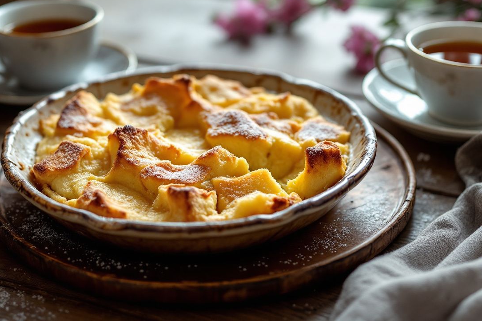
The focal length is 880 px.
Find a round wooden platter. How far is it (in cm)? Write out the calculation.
Pixel: (220, 270)
Edge pixels: (12, 250), (404, 224)
Apparent span = sqrt((404 - 12)**2 + (250 - 224)**2) = 393 px
Physical span ~ 26.3 cm
Depth = focal length * physical span / apparent span = 880 * 26.3 / 393 = 58.9 cm
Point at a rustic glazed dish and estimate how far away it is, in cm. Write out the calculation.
Pixel: (190, 232)
Edge pixels: (6, 176), (374, 156)
Apparent span = sqrt((374 - 6)**2 + (176 - 156)**2) = 369 px
Physical span ~ 24.4 cm
Depth = focal length * physical span / apparent span = 880 * 24.4 / 369 = 58.2 cm
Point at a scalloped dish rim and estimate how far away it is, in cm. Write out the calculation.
Pixel: (184, 226)
Edge pixels: (6, 174), (373, 158)
Apparent span = sqrt((373 - 6)**2 + (174 - 158)**2) = 367 px
Physical span ~ 23.8 cm
Depth = focal length * physical span / apparent span = 880 * 23.8 / 367 = 57.1 cm
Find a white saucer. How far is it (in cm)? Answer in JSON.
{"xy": [29, 97], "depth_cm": 82.0}
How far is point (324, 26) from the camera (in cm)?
103.5
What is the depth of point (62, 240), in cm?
60.1
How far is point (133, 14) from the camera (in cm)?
109.0
